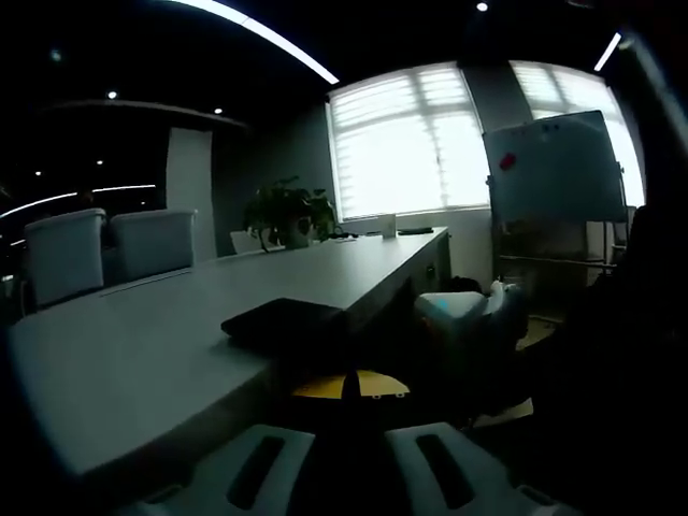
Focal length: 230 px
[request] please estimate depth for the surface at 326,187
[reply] 2.66 meters.
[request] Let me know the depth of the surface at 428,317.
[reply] The camera is 0.14 meters from the surface at 428,317.
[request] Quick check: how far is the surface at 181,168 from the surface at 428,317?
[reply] The distance is about 3.39 meters.
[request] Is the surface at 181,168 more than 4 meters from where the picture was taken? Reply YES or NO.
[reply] NO.
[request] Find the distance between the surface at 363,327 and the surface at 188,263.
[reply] The distance is about 0.92 meters.
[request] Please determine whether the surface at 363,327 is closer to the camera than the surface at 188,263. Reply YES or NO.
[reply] YES.
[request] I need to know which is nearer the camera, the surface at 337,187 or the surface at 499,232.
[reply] The surface at 499,232 is nearer the lens.
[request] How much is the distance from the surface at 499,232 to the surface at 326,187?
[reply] I get 2.03 meters.
